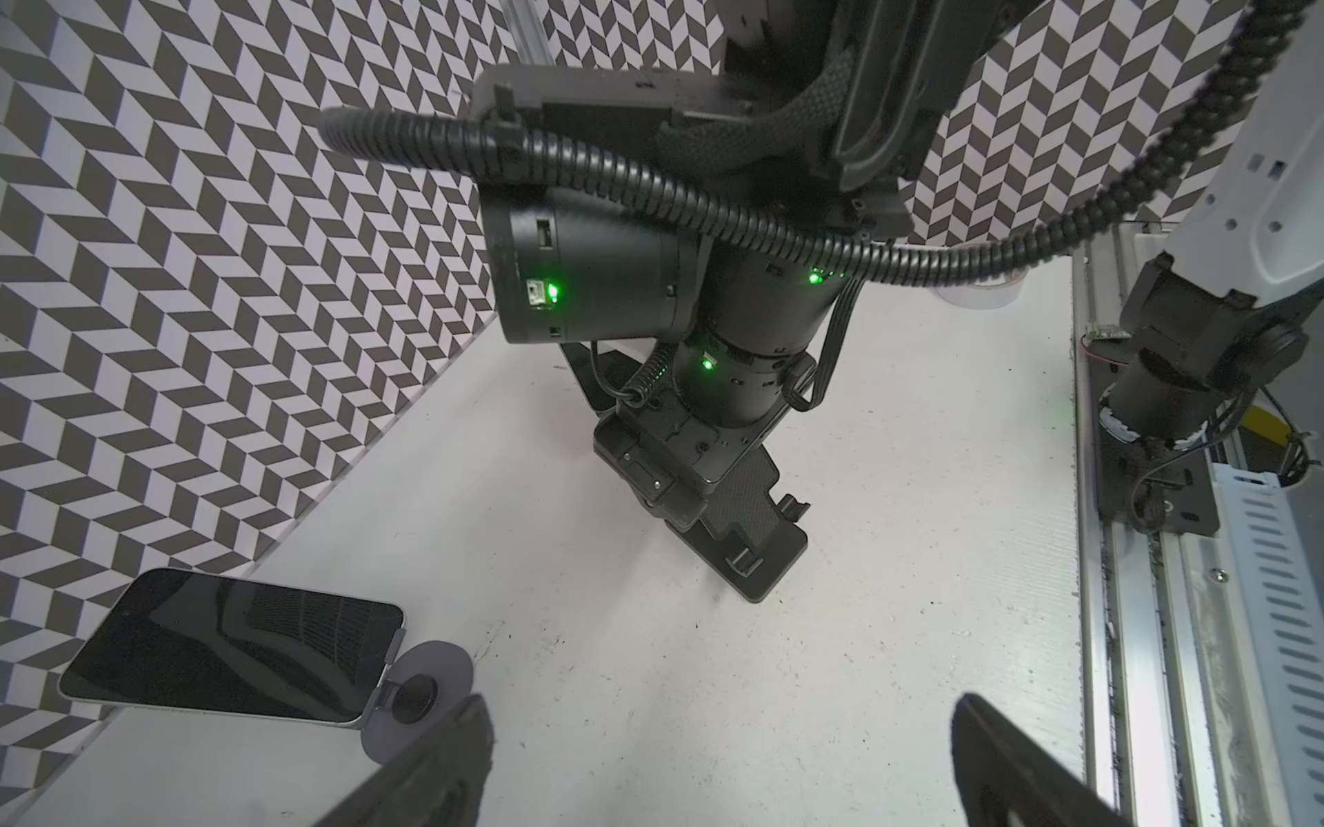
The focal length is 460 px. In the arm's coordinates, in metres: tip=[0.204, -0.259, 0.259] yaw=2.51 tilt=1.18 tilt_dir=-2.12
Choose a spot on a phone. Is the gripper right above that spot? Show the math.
Phone: pixel (200, 641)
Where the gripper would land: (791, 821)
Offset right in the image ≈ -0.332 m
Offset up in the image ≈ 0.078 m
Image right, in the arm's axes = (cos(yaw), sin(yaw)) = (cos(2.51), sin(2.51)) = (-0.807, 0.590)
Image up, in the arm's axes = (-sin(yaw), cos(yaw)) = (-0.590, -0.807)
Move = offset right × image right + offset up × image up = -0.332 × (-0.807, 0.590) + 0.078 × (-0.590, -0.807) = (0.222, -0.259) m
Target = tip + move = (0.204, -0.259) + (0.222, -0.259) = (0.426, -0.518) m
Length of the move = √(0.222² + (-0.259)²) = 0.341 m
Lined up (within 0.02 m)? 0.341 ≥ 0.02, so no
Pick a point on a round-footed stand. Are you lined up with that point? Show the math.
Round-footed stand: pixel (429, 676)
Where the gripper would land: (791, 821)
Offset right in the image ≈ -0.269 m
Offset up in the image ≈ 0.088 m
Image right, in the arm's axes = (cos(yaw), sin(yaw)) = (cos(2.51), sin(2.51)) = (-0.807, 0.590)
Image up, in the arm's axes = (-sin(yaw), cos(yaw)) = (-0.590, -0.807)
Move = offset right × image right + offset up × image up = -0.269 × (-0.807, 0.590) + 0.088 × (-0.590, -0.807) = (0.165, -0.230) m
Target = tip + move = (0.204, -0.259) + (0.165, -0.230) = (0.369, -0.489) m
Length of the move = √(0.165² + (-0.230)²) = 0.283 m
Lined up (within 0.02 m)? 0.283 ≥ 0.02, so no
